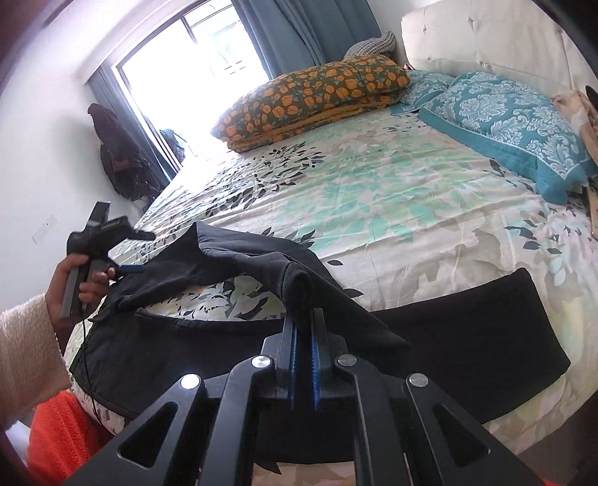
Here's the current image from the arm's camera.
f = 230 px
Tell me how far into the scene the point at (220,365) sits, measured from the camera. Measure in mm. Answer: 249 mm, roughly.
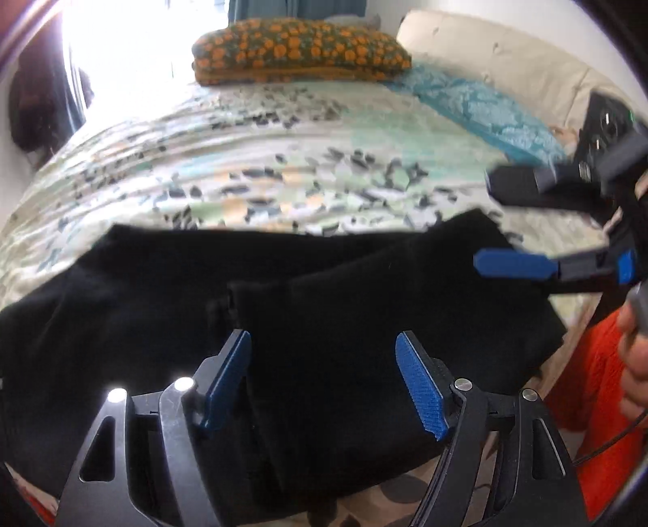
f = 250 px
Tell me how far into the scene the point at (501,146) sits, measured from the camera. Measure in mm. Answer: 549 mm, roughly.
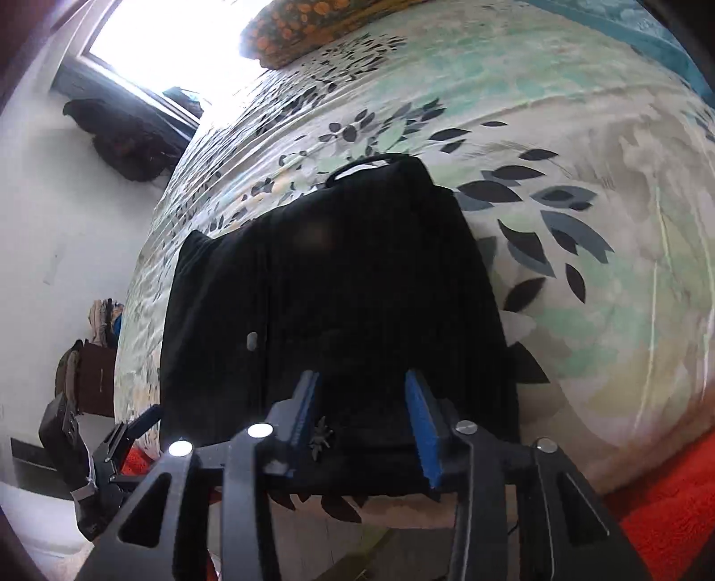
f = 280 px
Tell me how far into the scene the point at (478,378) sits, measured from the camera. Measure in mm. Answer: 121 mm, roughly.
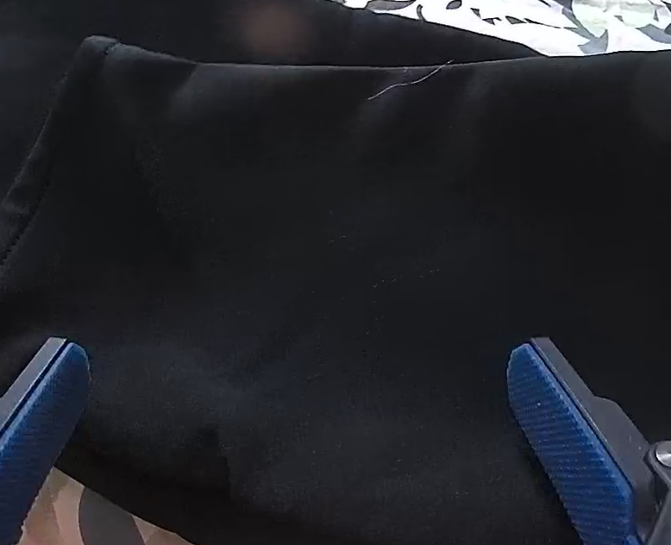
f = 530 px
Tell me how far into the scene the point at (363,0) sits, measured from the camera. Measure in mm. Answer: 211 mm, roughly.
